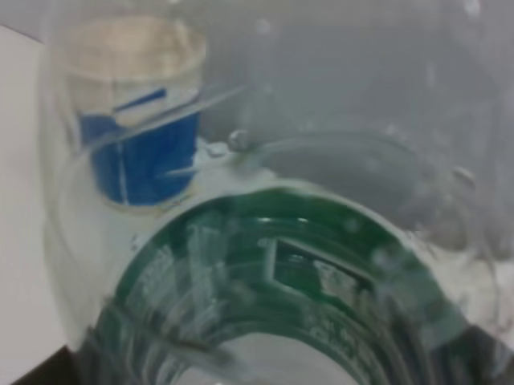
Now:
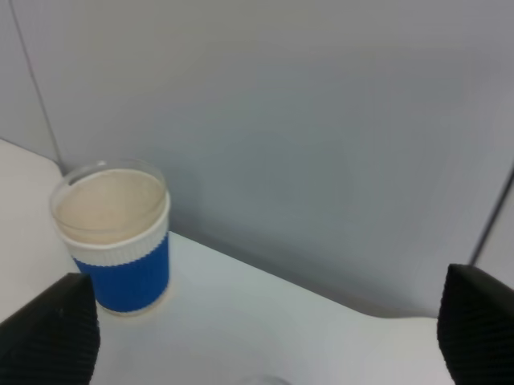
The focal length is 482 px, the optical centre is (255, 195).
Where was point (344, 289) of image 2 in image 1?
[414, 226]
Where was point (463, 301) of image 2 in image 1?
on the gripper
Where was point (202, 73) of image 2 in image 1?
out of view
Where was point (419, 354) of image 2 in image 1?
out of view
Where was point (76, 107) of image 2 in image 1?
out of view
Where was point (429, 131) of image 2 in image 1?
out of view
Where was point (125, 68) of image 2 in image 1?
out of view
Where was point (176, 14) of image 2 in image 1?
out of view
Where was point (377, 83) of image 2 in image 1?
out of view
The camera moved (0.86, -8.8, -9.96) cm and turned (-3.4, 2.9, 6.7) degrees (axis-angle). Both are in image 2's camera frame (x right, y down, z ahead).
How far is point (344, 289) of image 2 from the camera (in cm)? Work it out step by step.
Match in image 1: (414, 226)
Lens distortion: small
Corrected for the turn = (414, 226) rotated by (3.4, -2.9, -6.7) degrees = (388, 180)
Disparity in y = 180 - 289 = -109 px
Pixels from centre = 180 - 195 = -15 px
Depth = (focal length · move down - pixels from centre · move ahead) / disparity = (482 · (-8.8) - (-15) · (-9.96)) / (-109) = (-4241.6 - 149.4) / (-109) = -4391 / (-109) = 40.3 cm
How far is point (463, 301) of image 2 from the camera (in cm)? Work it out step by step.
Match in image 1: it moves with the camera, so can't triangulate
Depth by eye ≈ 11.0 cm
